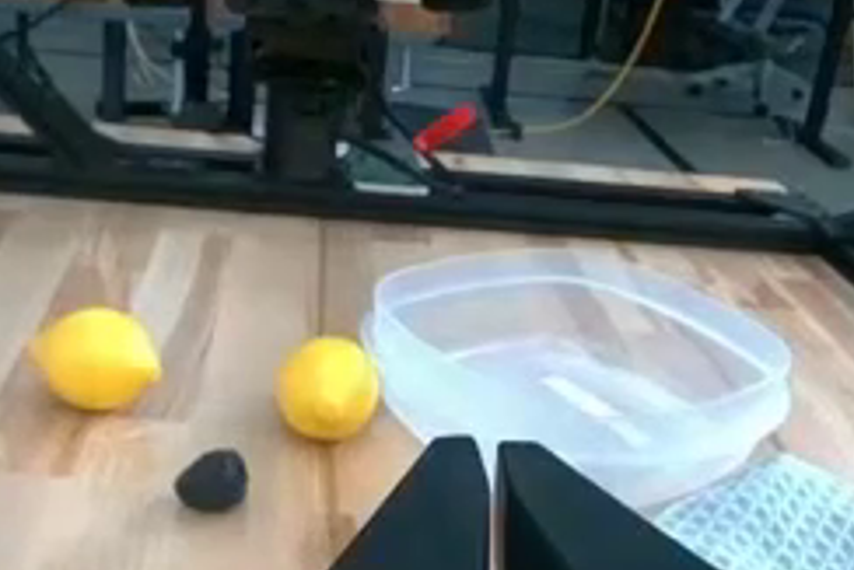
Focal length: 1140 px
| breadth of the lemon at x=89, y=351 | 4.4 centimetres. |
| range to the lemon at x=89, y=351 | 47.3 centimetres. |
